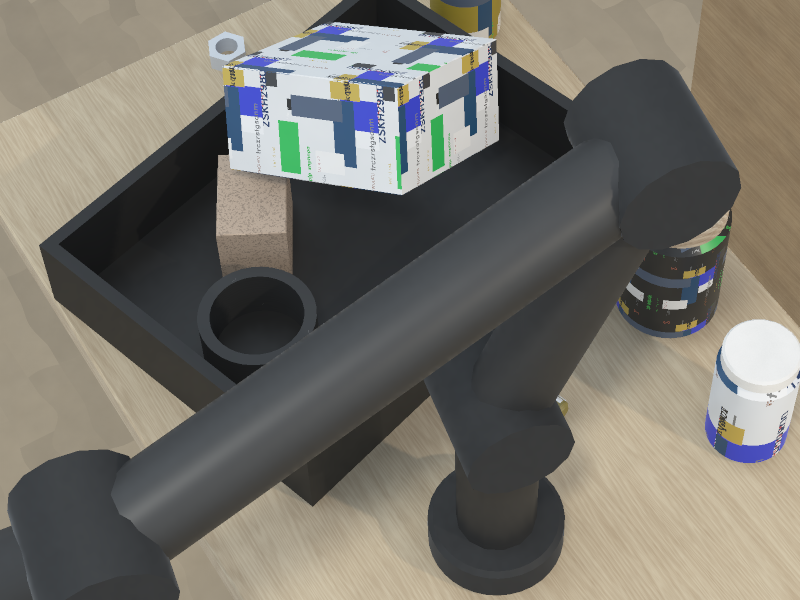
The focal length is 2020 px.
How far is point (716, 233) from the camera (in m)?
1.550
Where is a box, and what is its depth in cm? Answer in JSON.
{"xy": [362, 106], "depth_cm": 155.3}
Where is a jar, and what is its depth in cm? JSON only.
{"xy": [753, 391], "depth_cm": 149.4}
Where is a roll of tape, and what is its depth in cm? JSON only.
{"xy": [246, 299], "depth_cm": 165.6}
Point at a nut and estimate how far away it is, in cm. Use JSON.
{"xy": [225, 45], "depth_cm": 183.9}
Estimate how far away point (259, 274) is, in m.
1.635
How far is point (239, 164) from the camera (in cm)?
163.6
